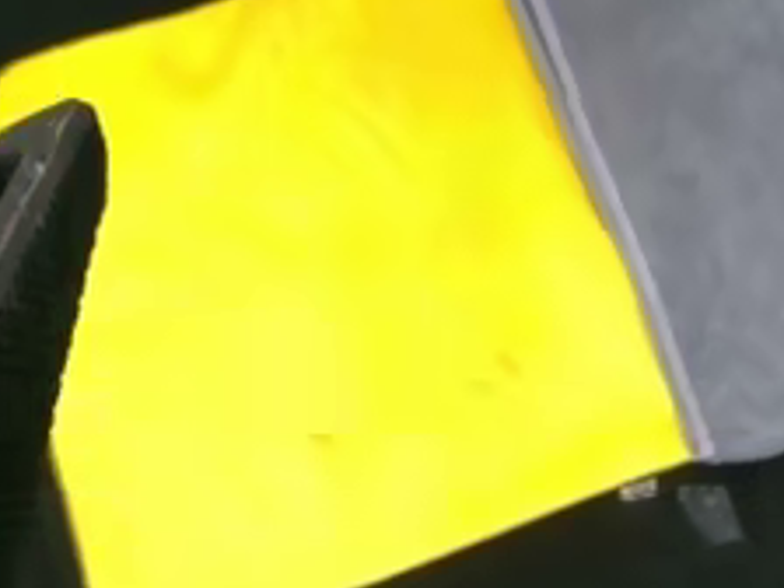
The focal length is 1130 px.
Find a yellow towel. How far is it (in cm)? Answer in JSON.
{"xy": [365, 383], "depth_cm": 48.5}
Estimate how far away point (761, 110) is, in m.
0.54
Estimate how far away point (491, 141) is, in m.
0.53
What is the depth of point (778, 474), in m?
0.48
